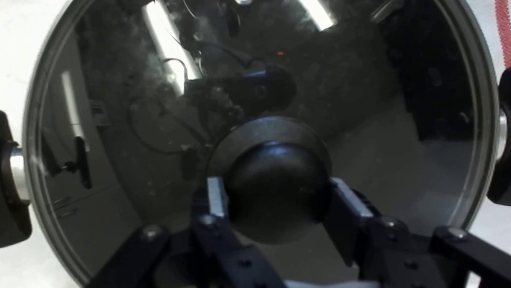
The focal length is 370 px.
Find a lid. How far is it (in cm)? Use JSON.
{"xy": [181, 58], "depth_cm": 17.2}
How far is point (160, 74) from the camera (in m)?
0.175
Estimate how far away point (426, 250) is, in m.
0.120
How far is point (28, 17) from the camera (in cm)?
27.7
